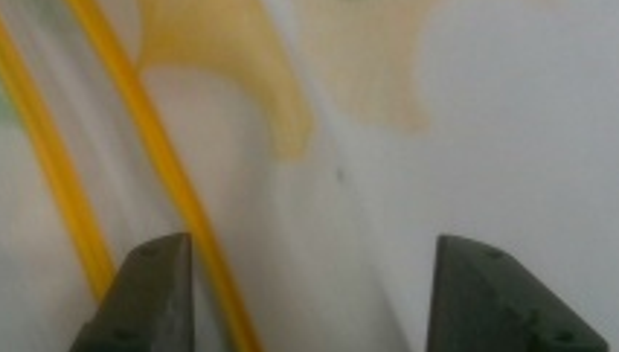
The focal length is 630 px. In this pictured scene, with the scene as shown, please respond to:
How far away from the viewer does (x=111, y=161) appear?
0.112m

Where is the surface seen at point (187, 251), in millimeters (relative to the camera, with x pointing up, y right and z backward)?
(-13, -21, -105)

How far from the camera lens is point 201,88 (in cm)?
12.1

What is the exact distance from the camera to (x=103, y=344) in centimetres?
6.6

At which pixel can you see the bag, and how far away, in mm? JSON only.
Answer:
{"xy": [582, 82], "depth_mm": 142}

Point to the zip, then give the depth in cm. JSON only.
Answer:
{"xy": [138, 138], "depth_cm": 11.5}

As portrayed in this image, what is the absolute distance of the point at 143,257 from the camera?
0.283ft

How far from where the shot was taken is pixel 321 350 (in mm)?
115

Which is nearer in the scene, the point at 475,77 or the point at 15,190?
the point at 15,190

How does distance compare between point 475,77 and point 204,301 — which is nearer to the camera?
point 204,301

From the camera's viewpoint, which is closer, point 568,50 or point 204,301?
point 204,301

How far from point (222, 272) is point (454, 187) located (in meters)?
0.050

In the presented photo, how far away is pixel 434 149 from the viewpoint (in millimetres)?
130

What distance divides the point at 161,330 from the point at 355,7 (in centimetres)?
8.4

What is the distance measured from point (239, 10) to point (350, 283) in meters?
0.056

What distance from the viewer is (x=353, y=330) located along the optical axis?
117mm

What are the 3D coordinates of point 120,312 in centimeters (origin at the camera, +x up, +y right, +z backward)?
(-1.6, -2.2, -7.2)

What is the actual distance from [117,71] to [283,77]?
0.103ft

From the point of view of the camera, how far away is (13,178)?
0.344 ft
